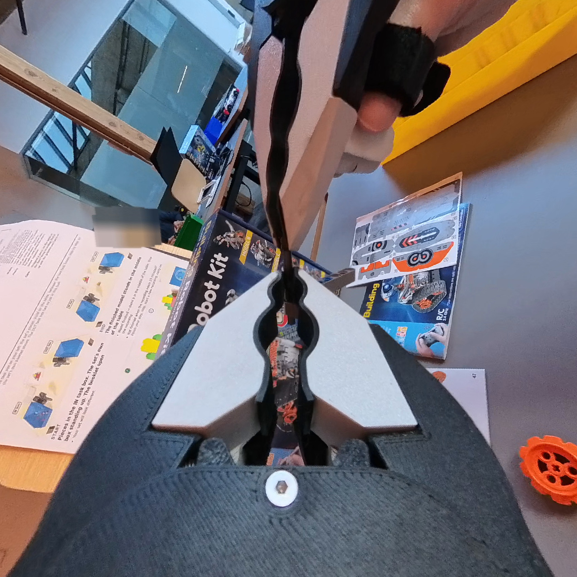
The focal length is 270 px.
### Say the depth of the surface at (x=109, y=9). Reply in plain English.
Measured from the camera, the surface at (x=109, y=9) is 418.3 centimeters away.

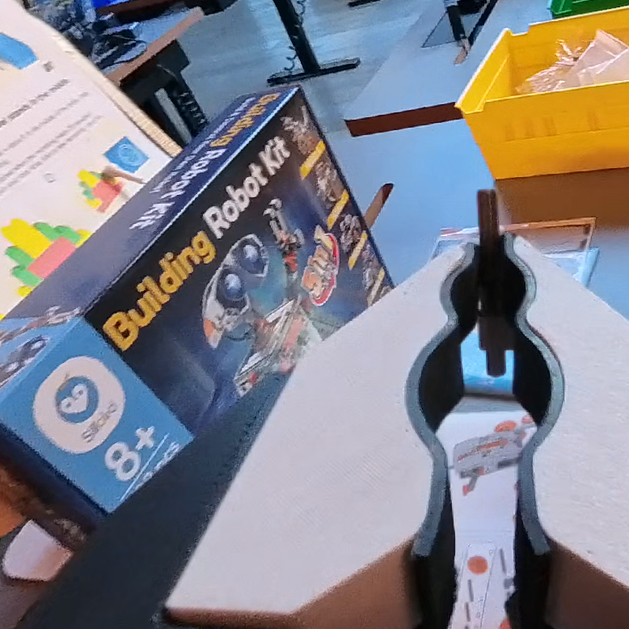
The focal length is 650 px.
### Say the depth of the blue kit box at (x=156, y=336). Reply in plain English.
Measured from the camera, the blue kit box at (x=156, y=336) is 39.6 centimeters away.

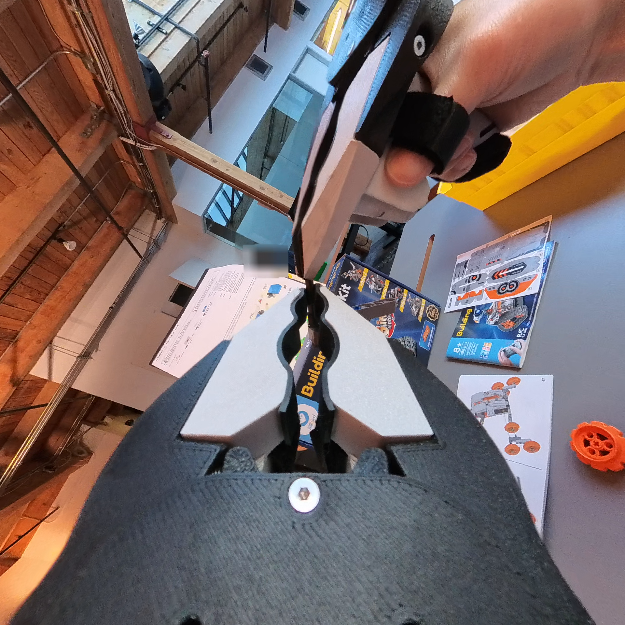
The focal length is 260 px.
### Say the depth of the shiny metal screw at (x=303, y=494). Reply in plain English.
Measured from the camera, the shiny metal screw at (x=303, y=494) is 5.2 centimeters away.

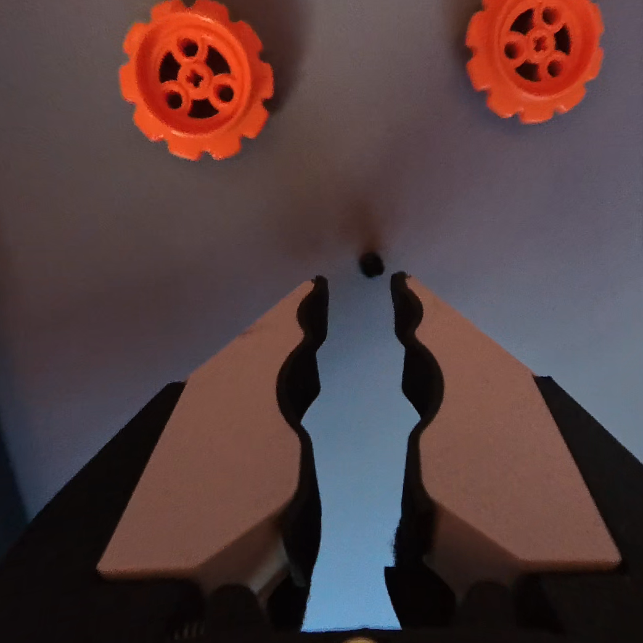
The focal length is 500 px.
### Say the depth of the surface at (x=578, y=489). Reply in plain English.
Measured from the camera, the surface at (x=578, y=489) is 7.0 centimeters away.

